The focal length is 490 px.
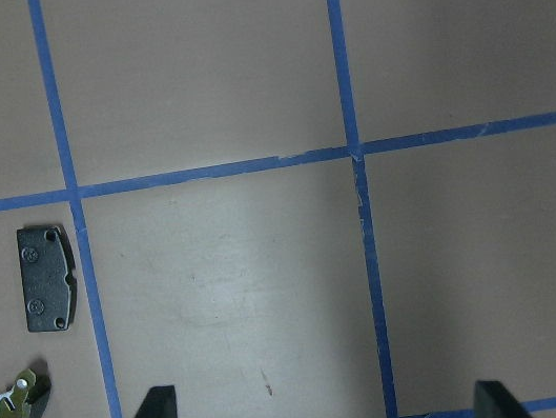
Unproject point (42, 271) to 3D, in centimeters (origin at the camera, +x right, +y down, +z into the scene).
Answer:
(-19.9, 5.3, 41.5)

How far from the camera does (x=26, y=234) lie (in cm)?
41.3

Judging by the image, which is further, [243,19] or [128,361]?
[128,361]

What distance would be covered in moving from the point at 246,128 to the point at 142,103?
0.291 ft

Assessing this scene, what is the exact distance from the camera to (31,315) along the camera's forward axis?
1.372ft

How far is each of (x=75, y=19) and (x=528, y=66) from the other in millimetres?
369

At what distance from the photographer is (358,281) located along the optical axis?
0.412 metres

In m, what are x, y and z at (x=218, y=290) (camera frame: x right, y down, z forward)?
(-0.052, 0.070, 0.419)

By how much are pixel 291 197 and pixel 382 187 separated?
0.075 metres

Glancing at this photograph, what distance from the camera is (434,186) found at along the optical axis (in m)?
0.402

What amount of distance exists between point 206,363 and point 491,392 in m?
0.328

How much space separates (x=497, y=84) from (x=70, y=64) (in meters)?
0.349

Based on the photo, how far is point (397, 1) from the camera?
0.390m

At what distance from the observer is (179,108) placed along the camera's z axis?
40.6 centimetres

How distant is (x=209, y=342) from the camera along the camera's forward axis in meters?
0.424

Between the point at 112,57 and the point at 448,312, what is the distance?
351 millimetres

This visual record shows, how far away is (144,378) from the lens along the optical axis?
430mm

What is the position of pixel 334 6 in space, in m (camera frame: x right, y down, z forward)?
(0.045, -0.161, 0.393)

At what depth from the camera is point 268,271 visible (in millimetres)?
415

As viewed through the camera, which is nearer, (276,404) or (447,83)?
(447,83)
